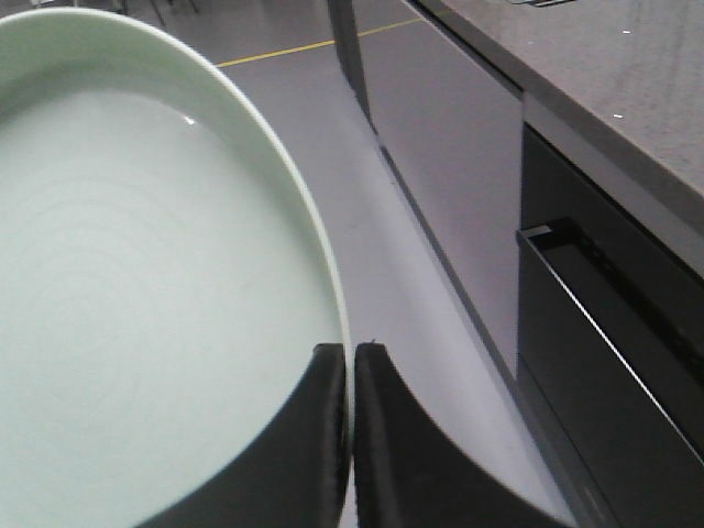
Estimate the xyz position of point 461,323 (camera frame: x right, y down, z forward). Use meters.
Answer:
(0.279, 0.193, 1.350)

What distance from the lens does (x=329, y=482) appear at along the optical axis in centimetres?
7.0

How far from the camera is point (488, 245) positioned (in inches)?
38.69

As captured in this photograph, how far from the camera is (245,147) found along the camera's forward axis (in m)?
0.14

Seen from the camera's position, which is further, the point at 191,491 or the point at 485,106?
the point at 485,106

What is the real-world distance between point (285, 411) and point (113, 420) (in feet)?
0.32

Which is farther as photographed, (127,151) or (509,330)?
(509,330)

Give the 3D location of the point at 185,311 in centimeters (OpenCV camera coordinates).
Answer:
(-4.6, 1.9, 15.6)

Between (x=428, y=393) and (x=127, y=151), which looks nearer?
(x=127, y=151)

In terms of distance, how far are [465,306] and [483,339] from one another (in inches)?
4.37

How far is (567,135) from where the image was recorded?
2.276ft

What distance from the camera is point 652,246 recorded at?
0.58 meters

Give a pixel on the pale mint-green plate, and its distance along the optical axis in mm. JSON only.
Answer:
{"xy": [144, 309], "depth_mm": 158}

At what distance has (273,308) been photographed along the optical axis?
0.456 ft

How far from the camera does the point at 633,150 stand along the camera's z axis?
0.56 m

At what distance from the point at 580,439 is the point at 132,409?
2.669 feet

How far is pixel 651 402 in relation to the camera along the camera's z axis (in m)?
0.58

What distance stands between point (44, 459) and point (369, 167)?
5.938ft
